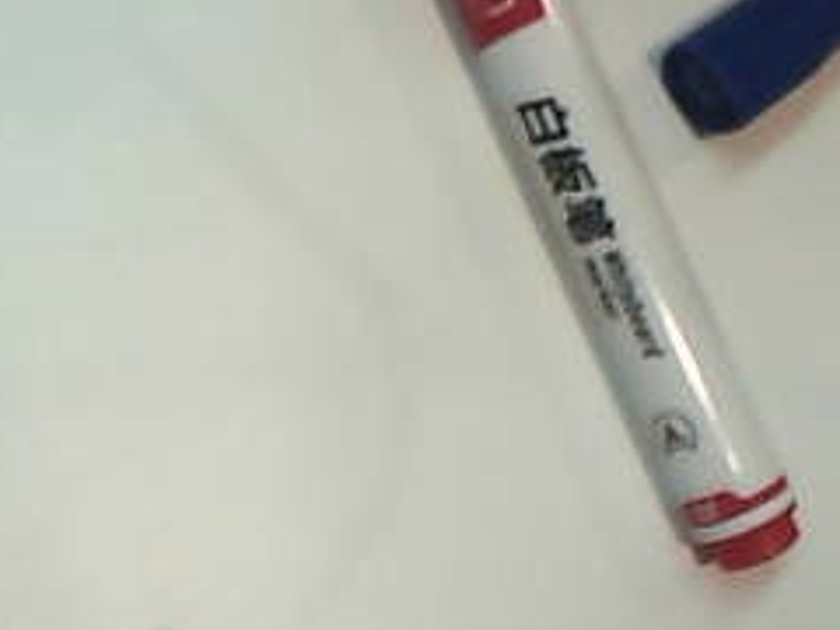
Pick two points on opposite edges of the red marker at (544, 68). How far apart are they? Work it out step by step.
Real size: about 1.5 cm
Opposite edges: (484, 95), (584, 52)
Apparent size = sqrt((584 - 484)^2 + (95 - 52)^2) = 109 px
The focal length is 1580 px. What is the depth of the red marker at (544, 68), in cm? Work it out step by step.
Distance = focal length * real size / apparent size = 1580 * 1.5 / 109 = 21.7 cm
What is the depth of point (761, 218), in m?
0.24
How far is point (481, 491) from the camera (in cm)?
21.9
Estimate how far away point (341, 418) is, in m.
0.21
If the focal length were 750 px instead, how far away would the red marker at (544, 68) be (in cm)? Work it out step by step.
Distance = focal length * real size / apparent size = 750 * 1.5 / 109 = 10.3 cm
